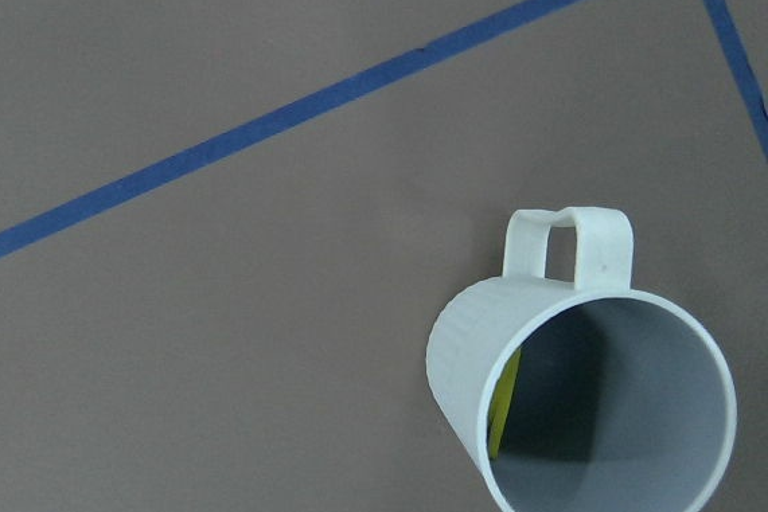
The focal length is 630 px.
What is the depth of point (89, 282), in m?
0.27
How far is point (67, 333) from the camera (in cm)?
27.4
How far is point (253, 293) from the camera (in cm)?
27.8
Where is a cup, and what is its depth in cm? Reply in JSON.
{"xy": [620, 432], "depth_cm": 24.0}
